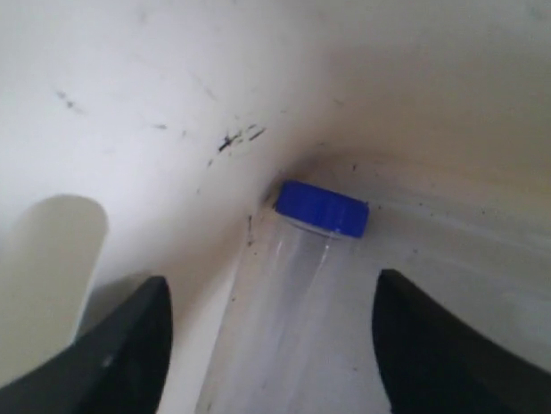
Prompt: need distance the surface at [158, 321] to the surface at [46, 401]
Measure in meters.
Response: 0.044 m

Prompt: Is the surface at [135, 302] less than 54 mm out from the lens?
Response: nope

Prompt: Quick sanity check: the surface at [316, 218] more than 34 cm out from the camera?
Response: nope

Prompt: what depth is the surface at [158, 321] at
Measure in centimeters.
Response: 10.6 cm

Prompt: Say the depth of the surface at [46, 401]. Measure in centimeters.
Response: 6.3 cm

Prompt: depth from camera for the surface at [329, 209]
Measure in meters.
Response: 0.151 m

